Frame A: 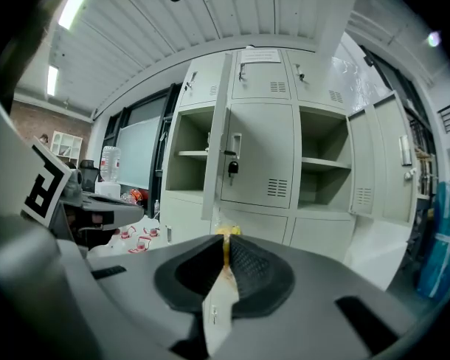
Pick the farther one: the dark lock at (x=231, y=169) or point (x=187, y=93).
In this photo, of the dark lock at (x=231, y=169) and point (x=187, y=93), the more distant one is point (x=187, y=93).

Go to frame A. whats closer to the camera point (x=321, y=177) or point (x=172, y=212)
From the camera's viewpoint, the closer of point (x=321, y=177) and point (x=172, y=212) is point (x=172, y=212).

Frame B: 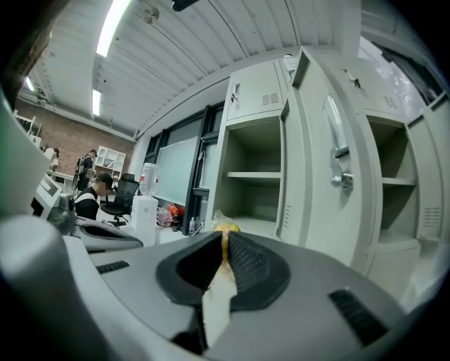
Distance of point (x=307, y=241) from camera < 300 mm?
yep

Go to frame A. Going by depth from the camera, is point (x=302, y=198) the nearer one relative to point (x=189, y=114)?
nope

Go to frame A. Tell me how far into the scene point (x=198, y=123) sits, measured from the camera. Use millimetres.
Point (x=198, y=123) has a depth from the camera of 650 mm.

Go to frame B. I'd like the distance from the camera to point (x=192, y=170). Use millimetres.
The image puts point (x=192, y=170) at a depth of 1507 mm.

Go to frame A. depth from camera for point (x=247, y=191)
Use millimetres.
The distance between the lens and point (x=247, y=191) is 404 mm.

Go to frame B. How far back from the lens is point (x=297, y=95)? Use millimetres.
Relative to the camera, point (x=297, y=95) sits at a depth of 191 mm.

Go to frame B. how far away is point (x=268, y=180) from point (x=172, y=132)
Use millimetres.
Measured in 3D, the distance from point (x=172, y=132) to point (x=268, y=180) is 2892 mm.

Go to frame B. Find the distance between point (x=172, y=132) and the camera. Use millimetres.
Measured from the camera, point (x=172, y=132) is 2524 mm away.

